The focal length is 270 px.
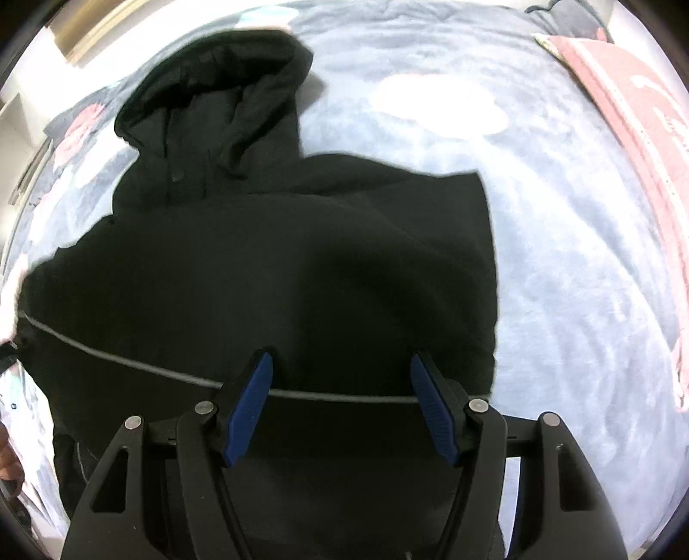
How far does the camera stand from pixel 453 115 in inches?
8.69

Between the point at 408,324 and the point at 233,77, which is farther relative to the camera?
the point at 233,77

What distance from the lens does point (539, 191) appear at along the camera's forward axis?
0.595 feet

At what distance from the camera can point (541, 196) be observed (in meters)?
0.179

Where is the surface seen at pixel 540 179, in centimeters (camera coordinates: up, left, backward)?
(10.2, -19.0, -18.5)

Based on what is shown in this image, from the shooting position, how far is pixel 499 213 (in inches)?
7.02

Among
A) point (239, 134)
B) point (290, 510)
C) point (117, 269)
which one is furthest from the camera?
point (239, 134)

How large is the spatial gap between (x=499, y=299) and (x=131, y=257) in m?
0.271

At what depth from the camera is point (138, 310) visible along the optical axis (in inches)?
5.60

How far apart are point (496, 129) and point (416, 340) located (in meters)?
0.242

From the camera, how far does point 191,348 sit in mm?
136

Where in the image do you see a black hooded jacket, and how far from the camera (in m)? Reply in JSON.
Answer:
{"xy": [280, 267], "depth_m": 0.151}

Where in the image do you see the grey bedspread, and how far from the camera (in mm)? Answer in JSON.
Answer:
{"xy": [560, 216], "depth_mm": 171}

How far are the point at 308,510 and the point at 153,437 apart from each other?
0.325ft

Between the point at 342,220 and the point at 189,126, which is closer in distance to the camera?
the point at 342,220

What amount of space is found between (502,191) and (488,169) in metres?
0.026

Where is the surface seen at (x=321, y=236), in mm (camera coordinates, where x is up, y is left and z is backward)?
(29, 12, -155)

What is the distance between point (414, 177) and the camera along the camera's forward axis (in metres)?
0.189

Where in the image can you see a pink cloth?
[637, 129]

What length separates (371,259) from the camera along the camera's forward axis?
14.9 cm
